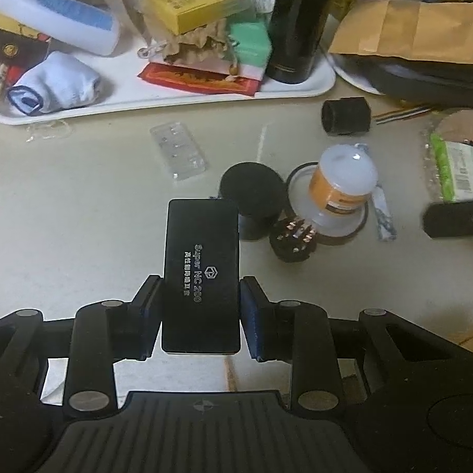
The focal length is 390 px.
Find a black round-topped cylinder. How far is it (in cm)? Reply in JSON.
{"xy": [253, 200], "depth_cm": 31.1}
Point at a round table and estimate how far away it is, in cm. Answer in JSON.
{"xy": [81, 205], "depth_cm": 34.5}
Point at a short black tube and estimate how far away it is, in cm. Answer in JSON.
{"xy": [345, 115], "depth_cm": 39.1}
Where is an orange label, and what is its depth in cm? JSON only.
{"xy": [344, 184], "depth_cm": 30.4}
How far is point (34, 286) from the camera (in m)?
0.297
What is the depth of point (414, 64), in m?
0.388
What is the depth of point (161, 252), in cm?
32.5
